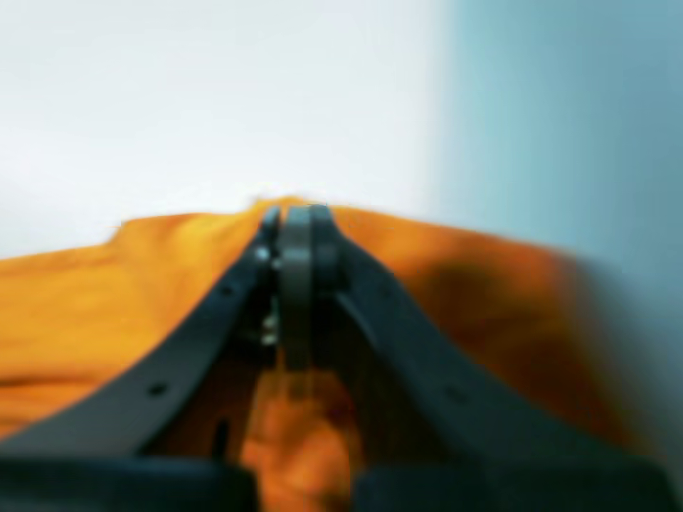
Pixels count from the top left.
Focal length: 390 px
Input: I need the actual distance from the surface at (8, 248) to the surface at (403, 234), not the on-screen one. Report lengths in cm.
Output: 28.0
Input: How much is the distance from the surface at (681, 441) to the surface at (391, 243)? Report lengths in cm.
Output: 10.5
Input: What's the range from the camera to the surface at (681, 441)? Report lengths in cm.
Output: 12.3
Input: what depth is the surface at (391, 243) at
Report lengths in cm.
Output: 15.3
